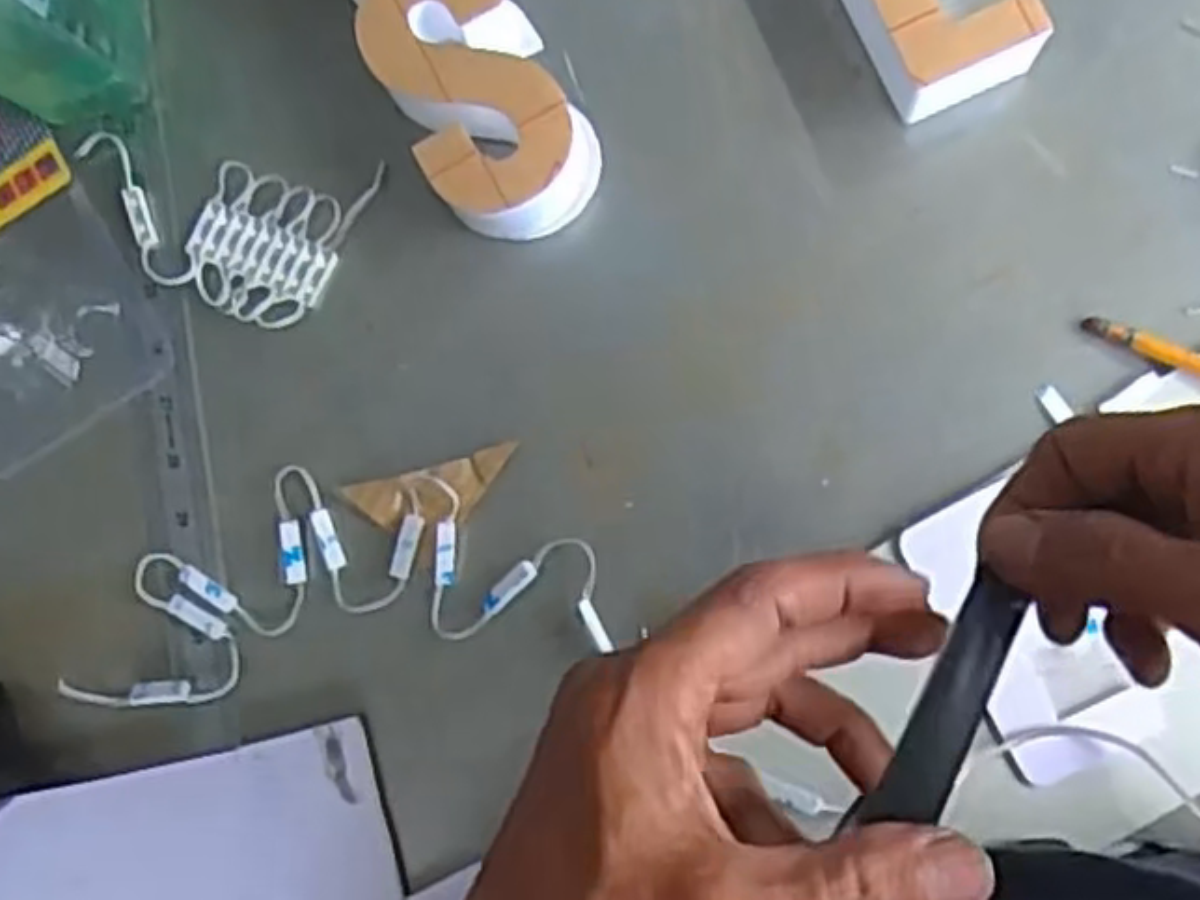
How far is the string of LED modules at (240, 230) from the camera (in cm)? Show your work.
Edge pixels: (74, 152), (380, 189)
Actual size: about 13.5 cm
Size in pixels = sqrt((380 - 74)^2 + (189 - 152)^2) = 308 px
Focal length: about 1230 px
Depth = focal length * actual size / size in pixels = 1230 * 13.5 / 308 = 53.9 cm
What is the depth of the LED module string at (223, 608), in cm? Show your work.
Edge pixels: (59, 680), (596, 608)
Actual size: about 22.5 cm
Size in pixels = sqrt((596 - 59)^2 + (680 - 608)^2) = 542 px
Depth = focal length * actual size / size in pixels = 1230 * 22.5 / 542 = 51.1 cm
